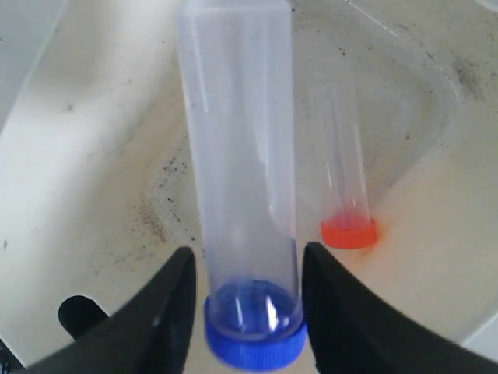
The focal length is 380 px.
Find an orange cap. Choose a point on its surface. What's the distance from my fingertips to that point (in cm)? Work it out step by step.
Where the fingertips would meet: at (246, 274), depth ≈ 12.0 cm
Orange cap: at (350, 232), depth ≈ 25.9 cm
Ahead = object depth − fingertip depth = 25.9 − 12.0 = 13.9 cm
Right of the fingertips ≈ 7.0 cm
Down from the fingertips ≈ 0.9 cm
Straight-line distance = √(ahead² + right² + down²) = √(13.9² + 7.0² + 0.9²) = 15.6 cm
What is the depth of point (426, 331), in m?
0.074
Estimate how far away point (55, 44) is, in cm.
15.7
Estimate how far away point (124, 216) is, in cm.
29.3
